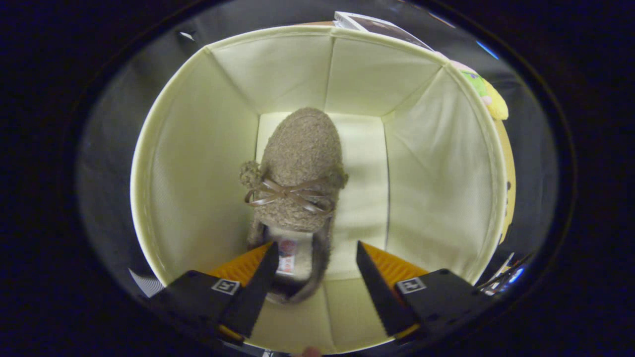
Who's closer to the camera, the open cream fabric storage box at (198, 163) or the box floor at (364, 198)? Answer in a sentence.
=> The open cream fabric storage box is closer to the camera.
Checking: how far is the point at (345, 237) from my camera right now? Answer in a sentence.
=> It's roughly 0.205 metres from the lens.
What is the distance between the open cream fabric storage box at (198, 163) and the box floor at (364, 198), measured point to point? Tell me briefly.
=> Looks like 0.193 metres.
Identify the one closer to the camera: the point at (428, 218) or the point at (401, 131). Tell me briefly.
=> The point at (428, 218), I think.
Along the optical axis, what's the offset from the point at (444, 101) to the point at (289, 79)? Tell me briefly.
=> Approximately 0.031 metres.
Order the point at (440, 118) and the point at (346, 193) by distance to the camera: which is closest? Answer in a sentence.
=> The point at (440, 118) is the nearer one.
